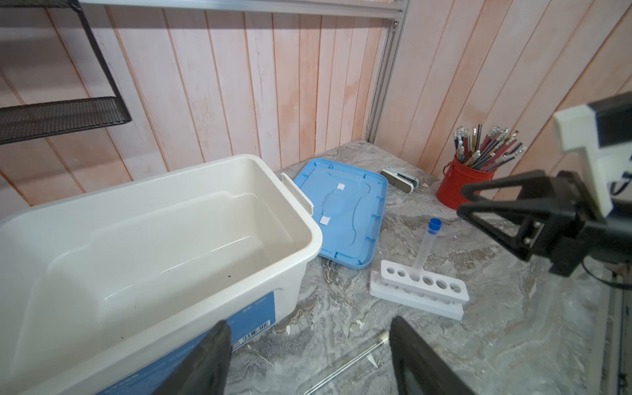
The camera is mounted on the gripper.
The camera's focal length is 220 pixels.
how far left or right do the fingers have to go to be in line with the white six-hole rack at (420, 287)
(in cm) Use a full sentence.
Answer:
To line the gripper up with the white six-hole rack at (420, 287), it needs to move 18.7cm to the right.
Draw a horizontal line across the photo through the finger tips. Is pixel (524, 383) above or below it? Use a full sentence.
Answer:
In the photo, pixel (524, 383) is below the finger tips.
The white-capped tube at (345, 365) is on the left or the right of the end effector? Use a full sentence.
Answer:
Compared with the jaws, the white-capped tube at (345, 365) is off to the right.
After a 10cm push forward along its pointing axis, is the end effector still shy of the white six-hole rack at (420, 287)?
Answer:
Yes
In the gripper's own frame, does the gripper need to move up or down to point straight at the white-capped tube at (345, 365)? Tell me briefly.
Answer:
Shift down.
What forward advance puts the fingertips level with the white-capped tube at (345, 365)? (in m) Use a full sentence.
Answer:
Along the gripper's pointing direction, the white-capped tube at (345, 365) lies ahead of the fingertips by 0.128m.
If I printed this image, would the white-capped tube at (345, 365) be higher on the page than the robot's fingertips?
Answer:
No.
